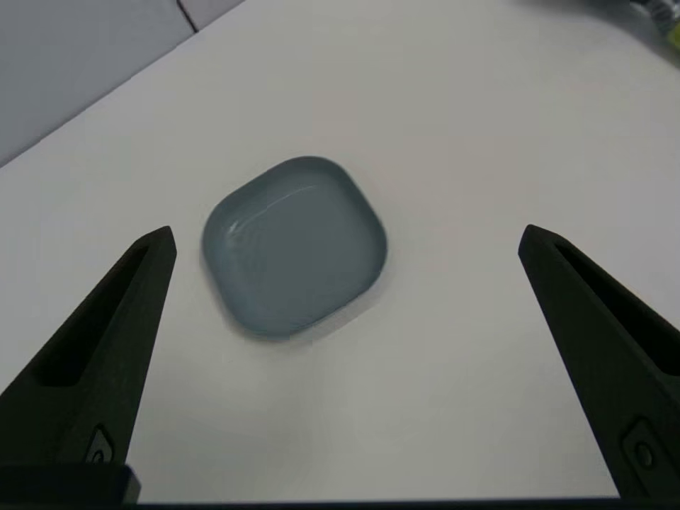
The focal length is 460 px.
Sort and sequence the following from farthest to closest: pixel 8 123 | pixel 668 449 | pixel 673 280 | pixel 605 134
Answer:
pixel 8 123 > pixel 605 134 > pixel 673 280 > pixel 668 449

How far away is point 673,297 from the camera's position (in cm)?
30.5

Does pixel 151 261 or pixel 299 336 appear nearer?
pixel 151 261

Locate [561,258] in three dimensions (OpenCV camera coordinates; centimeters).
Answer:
(4.9, 0.1, 10.5)

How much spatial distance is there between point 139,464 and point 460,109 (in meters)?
0.385

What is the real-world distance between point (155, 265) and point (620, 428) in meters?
0.099

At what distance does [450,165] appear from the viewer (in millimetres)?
374

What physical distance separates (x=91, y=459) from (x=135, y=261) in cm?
4.5

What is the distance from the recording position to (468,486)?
291mm

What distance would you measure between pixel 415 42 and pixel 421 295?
241 mm

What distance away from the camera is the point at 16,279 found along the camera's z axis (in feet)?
1.405

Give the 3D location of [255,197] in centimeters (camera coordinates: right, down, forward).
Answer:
(-7.3, -4.8, 38.7)

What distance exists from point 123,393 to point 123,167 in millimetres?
422

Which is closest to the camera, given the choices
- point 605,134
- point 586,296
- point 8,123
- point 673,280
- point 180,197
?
point 586,296

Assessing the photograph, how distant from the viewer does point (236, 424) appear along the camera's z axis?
1.101 ft

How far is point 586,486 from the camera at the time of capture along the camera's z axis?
0.277 metres

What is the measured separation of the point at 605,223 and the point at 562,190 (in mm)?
38

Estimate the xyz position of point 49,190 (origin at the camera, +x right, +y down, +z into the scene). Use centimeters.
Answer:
(-30.2, -6.7, 45.9)

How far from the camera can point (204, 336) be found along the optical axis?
14.43 inches

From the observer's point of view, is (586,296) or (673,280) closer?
(586,296)

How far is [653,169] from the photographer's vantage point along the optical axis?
1.109 feet

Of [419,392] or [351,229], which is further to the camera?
[351,229]

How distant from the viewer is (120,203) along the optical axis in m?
0.433
